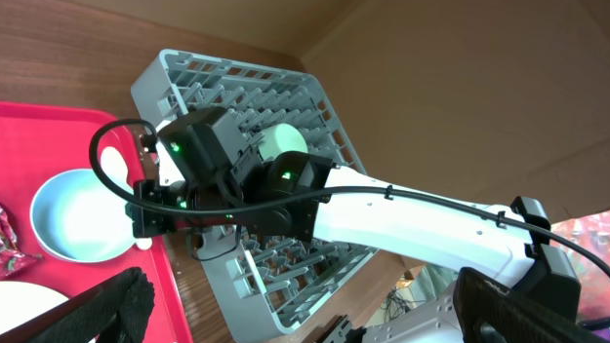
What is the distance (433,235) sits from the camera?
0.917ft

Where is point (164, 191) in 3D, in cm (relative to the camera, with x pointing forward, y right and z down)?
(36.1, -16.1, 2.3)

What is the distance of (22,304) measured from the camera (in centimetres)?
32.4

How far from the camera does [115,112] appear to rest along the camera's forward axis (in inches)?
20.14

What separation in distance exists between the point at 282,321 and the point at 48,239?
0.325 m

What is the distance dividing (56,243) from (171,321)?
0.575ft

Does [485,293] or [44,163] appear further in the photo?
[44,163]

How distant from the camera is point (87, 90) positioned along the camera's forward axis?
493 mm

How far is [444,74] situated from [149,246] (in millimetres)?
817

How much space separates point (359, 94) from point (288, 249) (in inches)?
22.91

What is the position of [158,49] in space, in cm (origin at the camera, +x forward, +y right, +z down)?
(64.4, -30.1, -25.2)

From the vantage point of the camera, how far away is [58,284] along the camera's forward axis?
0.360 m

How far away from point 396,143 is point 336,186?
28.57 inches

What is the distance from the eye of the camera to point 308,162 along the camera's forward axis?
0.313 m

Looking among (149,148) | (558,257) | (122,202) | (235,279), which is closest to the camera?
(558,257)

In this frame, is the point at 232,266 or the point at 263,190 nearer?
the point at 263,190

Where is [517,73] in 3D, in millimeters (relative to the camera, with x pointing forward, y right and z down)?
(770, 521, -240)

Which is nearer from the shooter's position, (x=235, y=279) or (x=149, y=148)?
(x=149, y=148)

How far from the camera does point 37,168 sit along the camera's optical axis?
39.7cm

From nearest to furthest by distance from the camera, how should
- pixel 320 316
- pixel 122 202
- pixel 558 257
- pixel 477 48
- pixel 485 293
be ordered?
pixel 485 293 → pixel 558 257 → pixel 122 202 → pixel 320 316 → pixel 477 48

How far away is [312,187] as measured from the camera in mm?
300

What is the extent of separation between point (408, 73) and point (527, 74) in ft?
0.943

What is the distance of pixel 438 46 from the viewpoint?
85.6cm
